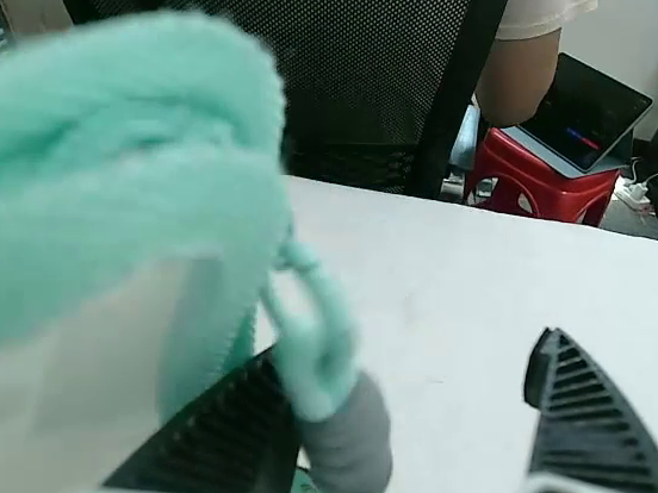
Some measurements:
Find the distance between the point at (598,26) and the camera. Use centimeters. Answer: 165 centimeters
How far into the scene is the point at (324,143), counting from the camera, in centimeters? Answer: 59 centimeters
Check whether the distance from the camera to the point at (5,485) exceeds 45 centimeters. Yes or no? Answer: No
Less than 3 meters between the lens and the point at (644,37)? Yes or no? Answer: Yes
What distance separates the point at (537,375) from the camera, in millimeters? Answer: 113 millimeters
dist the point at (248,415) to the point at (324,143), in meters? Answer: 0.51 meters
